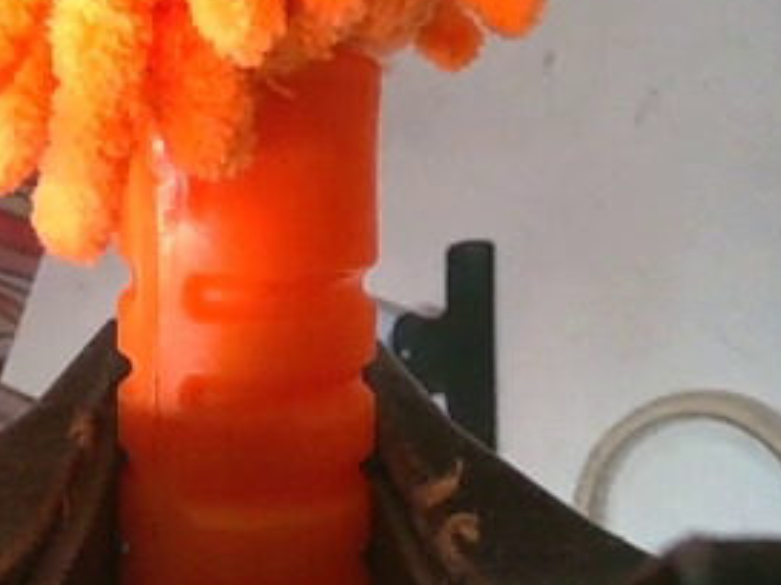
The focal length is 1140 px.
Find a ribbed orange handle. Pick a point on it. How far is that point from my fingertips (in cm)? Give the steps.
Where the fingertips would meet: pixel (252, 354), depth ≈ 14.9 cm
Ribbed orange handle: pixel (245, 308), depth ≈ 10.1 cm
Ahead = object depth - fingertip depth = 10.1 - 14.9 = -4.8 cm
Right of the fingertips ≈ 0.0 cm
Down from the fingertips ≈ -1.0 cm
Total distance = sqrt(ahead^2 + right^2 + down^2) = sqrt((-4.8)^2 + 0.0^2 + (-1.0)^2) = 4.9 cm
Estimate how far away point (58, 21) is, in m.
0.09
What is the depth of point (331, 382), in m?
0.10
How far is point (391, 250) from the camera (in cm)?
54.6
